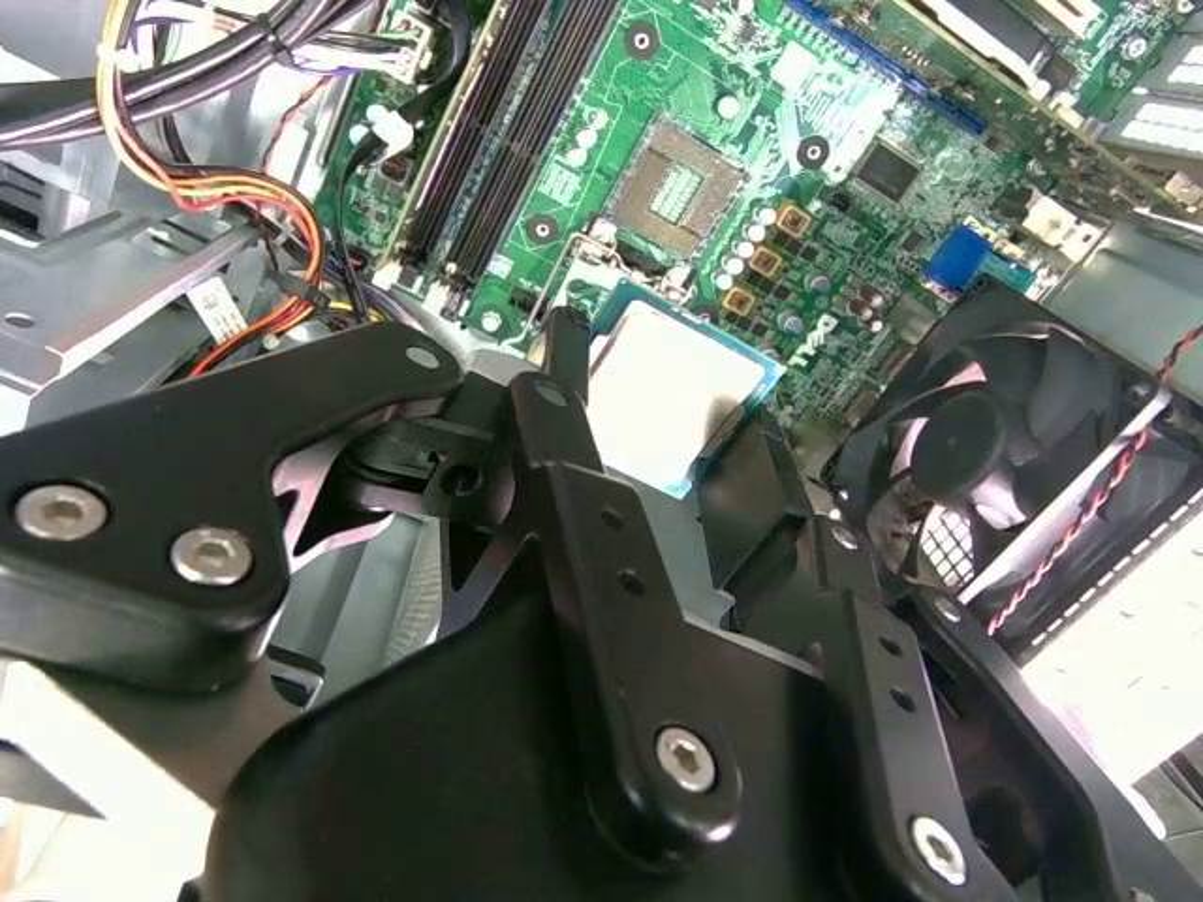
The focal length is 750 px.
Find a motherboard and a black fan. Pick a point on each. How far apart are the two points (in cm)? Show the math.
Motherboard: pixel (799, 170), depth ≈ 27.9 cm
Black fan: pixel (1000, 412), depth ≈ 21.7 cm
Difference across the image ≈ 10.3 cm
Depth difference = 27.9 - 21.7 = 6.2 cm
Straight-line distance = √(difference across the image² + depth difference²) = √(10.3² + 6.2²) = 12.0 cm
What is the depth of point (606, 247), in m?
0.287
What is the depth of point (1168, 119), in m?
0.246
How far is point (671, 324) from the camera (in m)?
0.140
